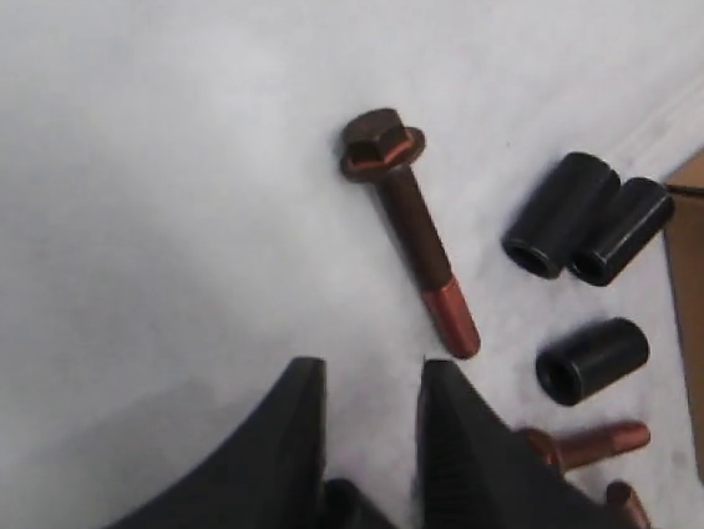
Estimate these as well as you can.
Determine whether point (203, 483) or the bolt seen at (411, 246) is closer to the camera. point (203, 483)
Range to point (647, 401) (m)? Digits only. 0.233
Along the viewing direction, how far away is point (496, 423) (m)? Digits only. 0.092
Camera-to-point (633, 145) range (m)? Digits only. 0.198
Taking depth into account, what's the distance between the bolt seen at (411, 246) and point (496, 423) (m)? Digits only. 0.063
